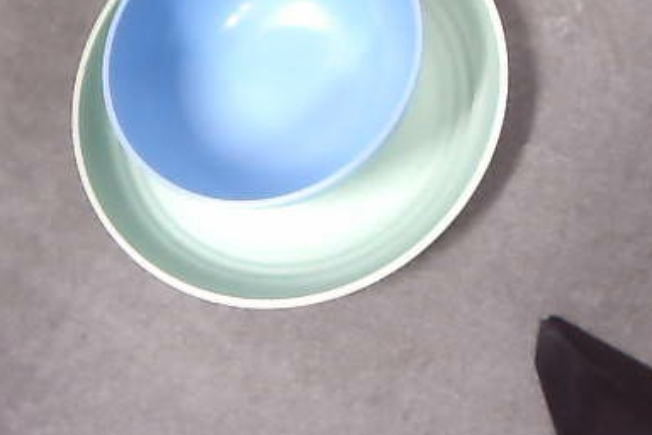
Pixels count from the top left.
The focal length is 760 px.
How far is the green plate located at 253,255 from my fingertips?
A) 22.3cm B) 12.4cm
A)

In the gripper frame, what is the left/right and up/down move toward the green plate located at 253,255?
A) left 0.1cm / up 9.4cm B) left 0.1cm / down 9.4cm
B)

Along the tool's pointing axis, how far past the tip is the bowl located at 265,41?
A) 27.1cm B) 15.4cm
A)

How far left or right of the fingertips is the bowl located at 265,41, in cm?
right 0.5cm

